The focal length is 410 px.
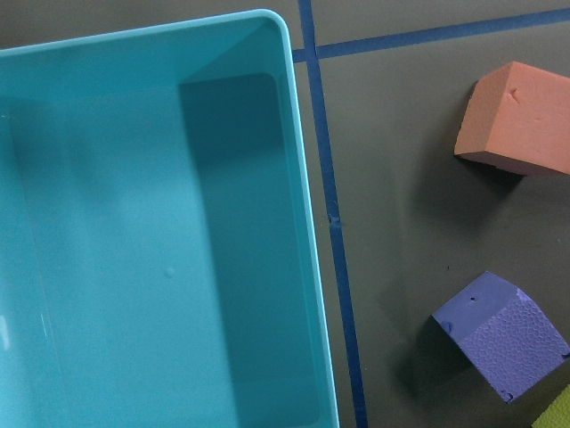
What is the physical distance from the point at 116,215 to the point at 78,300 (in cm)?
8.1

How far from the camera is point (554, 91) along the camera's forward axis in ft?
0.899

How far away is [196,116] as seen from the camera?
1.099 ft

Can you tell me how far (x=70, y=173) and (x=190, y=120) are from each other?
0.108m

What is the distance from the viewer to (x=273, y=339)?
356mm

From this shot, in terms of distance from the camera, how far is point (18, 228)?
13.30 inches

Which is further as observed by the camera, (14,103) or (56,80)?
(14,103)

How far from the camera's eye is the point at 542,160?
279mm

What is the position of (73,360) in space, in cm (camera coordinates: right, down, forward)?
(-18.5, 12.6, 36.0)

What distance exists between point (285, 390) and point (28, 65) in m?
0.310

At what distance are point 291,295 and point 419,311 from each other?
109 millimetres

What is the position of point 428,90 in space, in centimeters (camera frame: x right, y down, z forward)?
(11.5, -10.1, 33.1)

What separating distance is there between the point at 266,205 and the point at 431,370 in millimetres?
202

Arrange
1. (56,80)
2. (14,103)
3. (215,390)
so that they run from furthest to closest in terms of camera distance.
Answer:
(215,390) → (14,103) → (56,80)

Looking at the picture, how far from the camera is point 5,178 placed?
33.1 centimetres

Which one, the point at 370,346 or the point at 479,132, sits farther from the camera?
the point at 370,346

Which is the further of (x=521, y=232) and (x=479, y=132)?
(x=521, y=232)

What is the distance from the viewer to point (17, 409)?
326 millimetres

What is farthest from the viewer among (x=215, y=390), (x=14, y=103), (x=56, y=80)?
(x=215, y=390)

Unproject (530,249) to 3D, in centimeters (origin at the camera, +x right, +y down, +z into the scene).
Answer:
(20.5, 2.7, 34.6)

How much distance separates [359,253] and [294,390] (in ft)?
0.435

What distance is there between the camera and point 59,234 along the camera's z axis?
1.140 feet

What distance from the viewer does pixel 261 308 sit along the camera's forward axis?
35.3 cm
